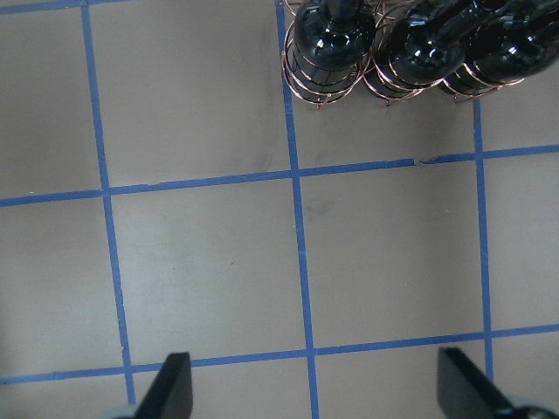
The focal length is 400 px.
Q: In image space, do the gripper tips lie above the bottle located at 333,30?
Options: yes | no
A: no
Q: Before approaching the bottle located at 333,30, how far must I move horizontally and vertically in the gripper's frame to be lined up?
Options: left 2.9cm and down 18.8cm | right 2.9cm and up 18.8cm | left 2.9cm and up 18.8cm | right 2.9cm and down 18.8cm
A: right 2.9cm and up 18.8cm
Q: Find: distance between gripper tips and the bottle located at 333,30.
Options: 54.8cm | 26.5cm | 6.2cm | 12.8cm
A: 26.5cm
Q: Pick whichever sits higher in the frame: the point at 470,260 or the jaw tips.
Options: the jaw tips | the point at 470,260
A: the point at 470,260
